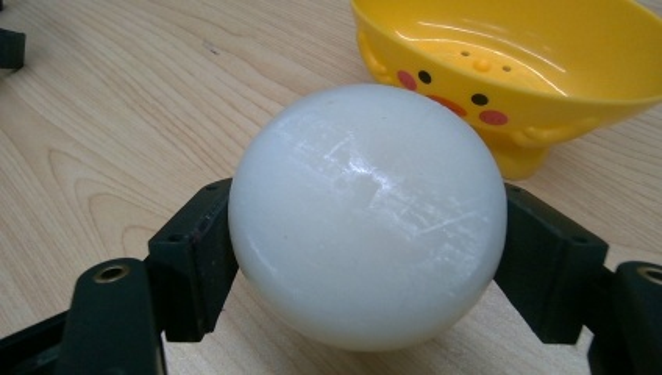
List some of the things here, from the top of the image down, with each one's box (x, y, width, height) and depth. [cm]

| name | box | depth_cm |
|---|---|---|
| yellow plastic bowl | [353, 0, 309, 180] | 15.4 |
| black plastic part | [145, 178, 94, 164] | 8.0 |
| black plastic part | [495, 184, 112, 160] | 8.4 |
| black plastic part | [55, 258, 111, 117] | 6.2 |

